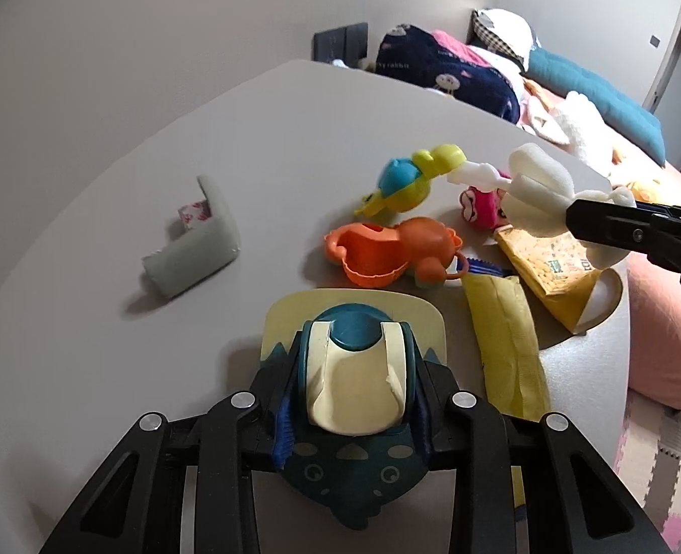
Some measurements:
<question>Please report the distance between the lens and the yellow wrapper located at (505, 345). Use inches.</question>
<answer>around 6 in</answer>
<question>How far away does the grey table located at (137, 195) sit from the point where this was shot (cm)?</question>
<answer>around 22 cm</answer>
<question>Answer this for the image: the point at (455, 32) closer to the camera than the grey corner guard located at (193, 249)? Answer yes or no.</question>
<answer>no</answer>
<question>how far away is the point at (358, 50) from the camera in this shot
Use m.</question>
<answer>around 0.51 m</answer>
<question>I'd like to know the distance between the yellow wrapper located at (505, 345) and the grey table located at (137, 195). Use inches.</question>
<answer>around 12 in</answer>
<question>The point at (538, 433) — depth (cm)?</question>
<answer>around 6 cm</answer>
